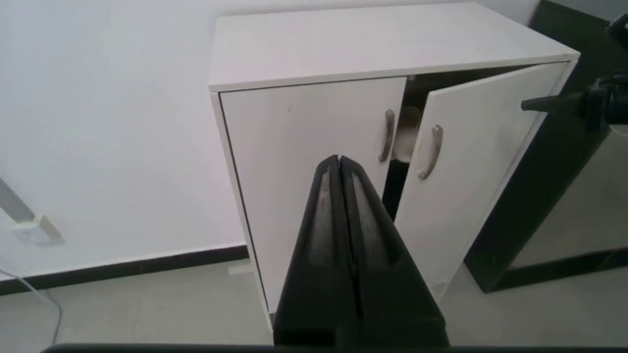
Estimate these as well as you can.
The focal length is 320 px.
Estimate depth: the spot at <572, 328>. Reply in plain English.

The spot at <572, 328> has a depth from the camera of 104.6 cm.

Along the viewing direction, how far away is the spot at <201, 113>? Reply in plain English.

From the lens, the spot at <201, 113> is about 79.5 cm away.

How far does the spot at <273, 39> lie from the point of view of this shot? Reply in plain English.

Measured from the camera, the spot at <273, 39> is 54.2 cm away.

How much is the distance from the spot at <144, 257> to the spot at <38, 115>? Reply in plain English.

Straight-line distance, the spot at <144, 257> to the spot at <38, 115>: 56.7 cm.

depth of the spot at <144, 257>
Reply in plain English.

Along the camera's viewing axis, the spot at <144, 257> is 111.6 cm out.

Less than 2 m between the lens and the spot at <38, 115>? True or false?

True

